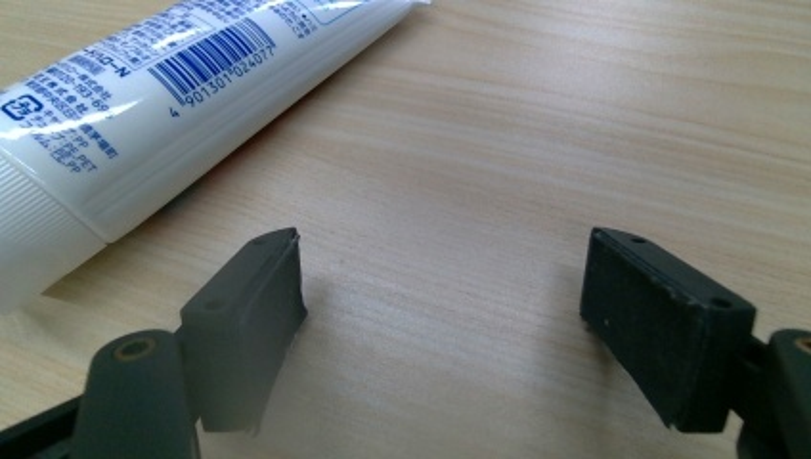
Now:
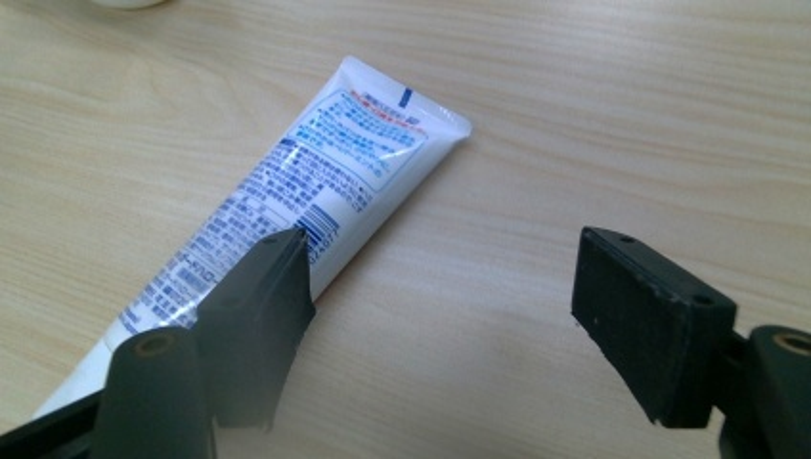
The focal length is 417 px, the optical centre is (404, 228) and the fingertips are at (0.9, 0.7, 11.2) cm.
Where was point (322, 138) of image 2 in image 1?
out of view
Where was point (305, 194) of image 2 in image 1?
[238, 9]
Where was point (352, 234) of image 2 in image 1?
[292, 61]
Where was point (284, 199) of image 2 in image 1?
[213, 11]
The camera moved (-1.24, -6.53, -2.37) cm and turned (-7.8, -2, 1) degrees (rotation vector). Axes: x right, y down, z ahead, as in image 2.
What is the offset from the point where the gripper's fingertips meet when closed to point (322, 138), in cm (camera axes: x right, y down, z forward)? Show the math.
Match in image 1: out of view, so can't triangulate
Estimated depth ≈ 14.5 cm
Right of the camera = (x - centre x) × depth / focal length = (322 - 404) × 14.5 / 417 = -2.9 cm
Down from the camera = (y - centre y) × depth / focal length = (138 - 228) × 14.5 / 417 = -3.1 cm
From the fingertips = (right, down, depth) - fingertips = (-2.9, -3.1, 14.5) - (0.9, 0.7, 11.2) = (-3.8, -3.8, 3.3) cm
Between the fingers? no
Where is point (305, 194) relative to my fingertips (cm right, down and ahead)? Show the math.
Match in image 1: (238, 9)
Lens distortion: small
Without the rotation = (238, 9) rotated by (7.8, 2, -1) degrees = (237, -63)
Parallax in y = -63 - 194 = -257 px
Pixels from centre = -63 - 228 = -291 px
Depth = (focal length × move down - pixels from centre × move ahead) / parallax = (417 × (-6.53) - (-291) × (-2.37)) / (-257) = (-2723.01 - 689.67) / (-257) = -3412.68 / (-257) = 13.3 cm
Right of the camera = (x - centre x) × depth / focal length = (305 - 404) × 13.3 / 417 = -3.2 cm
Down from the camera = (y - centre y) × depth / focal length = (194 - 228) × 13.3 / 417 = -1.1 cm
From the fingertips = (right, down, depth) - fingertips = (-3.2, -1.1, 13.3) - (0.9, 0.7, 11.2) = (-4.1, -1.8, 2.1) cm
Between the fingers? no
